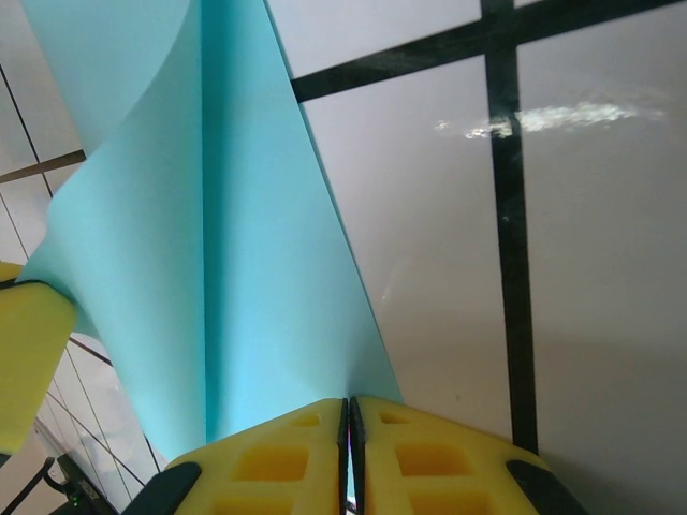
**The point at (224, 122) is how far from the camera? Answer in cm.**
8.5 centimetres

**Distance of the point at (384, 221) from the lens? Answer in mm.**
70 millimetres

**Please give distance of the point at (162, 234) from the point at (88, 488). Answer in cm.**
48.1 centimetres

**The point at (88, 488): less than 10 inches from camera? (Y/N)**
N

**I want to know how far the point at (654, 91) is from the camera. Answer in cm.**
4.2 centimetres

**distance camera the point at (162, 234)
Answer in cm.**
9.1 centimetres

